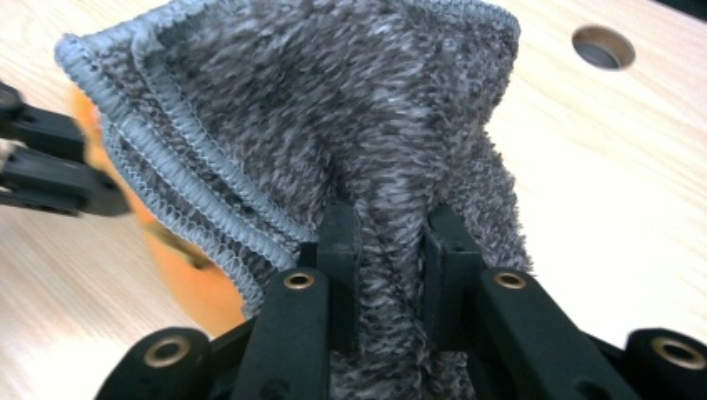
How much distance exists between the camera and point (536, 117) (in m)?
0.258

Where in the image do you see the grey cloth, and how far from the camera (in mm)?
[334, 107], 89 mm

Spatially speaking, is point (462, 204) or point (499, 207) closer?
point (462, 204)

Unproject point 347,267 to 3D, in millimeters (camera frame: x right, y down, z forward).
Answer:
(-1, 14, 74)

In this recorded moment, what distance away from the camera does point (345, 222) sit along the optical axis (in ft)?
0.277

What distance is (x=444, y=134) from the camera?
90 millimetres

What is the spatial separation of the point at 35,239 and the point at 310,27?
220 millimetres

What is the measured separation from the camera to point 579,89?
27.2cm

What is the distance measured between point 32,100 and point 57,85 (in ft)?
0.060

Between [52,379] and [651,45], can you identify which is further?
[651,45]

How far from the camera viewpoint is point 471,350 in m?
0.076

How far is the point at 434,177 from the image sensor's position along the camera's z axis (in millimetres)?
90

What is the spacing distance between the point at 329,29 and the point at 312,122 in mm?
22

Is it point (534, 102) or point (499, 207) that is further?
point (534, 102)

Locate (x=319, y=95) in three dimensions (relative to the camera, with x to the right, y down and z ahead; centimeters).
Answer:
(-0.8, -2.6, 9.1)

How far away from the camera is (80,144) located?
0.124 meters

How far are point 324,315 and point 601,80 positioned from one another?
1.025ft

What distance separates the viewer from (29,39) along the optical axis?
0.894ft
